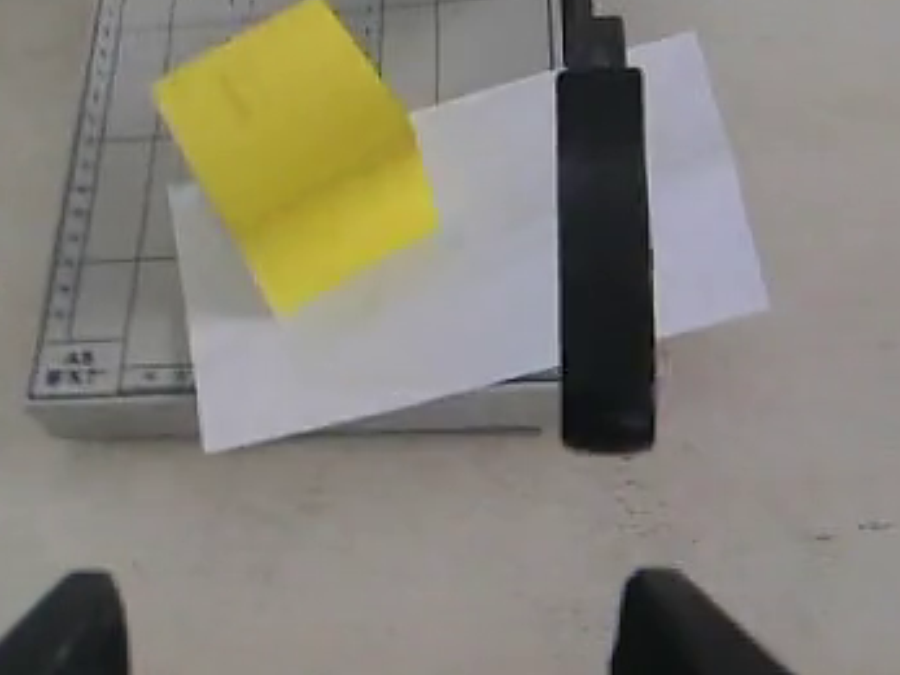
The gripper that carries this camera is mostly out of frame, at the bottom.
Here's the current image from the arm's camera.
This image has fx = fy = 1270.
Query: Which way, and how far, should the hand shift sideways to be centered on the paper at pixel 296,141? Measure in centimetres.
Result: left: 2.0 centimetres
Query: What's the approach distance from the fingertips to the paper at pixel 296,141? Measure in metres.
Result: around 0.259 metres
